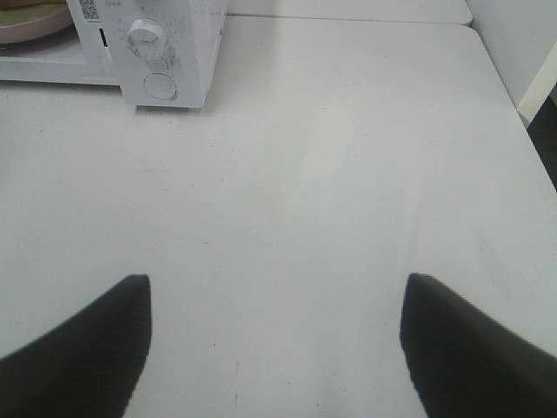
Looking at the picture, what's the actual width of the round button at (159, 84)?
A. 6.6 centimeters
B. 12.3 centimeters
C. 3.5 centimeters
C
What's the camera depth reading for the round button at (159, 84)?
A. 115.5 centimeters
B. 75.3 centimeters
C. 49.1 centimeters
C
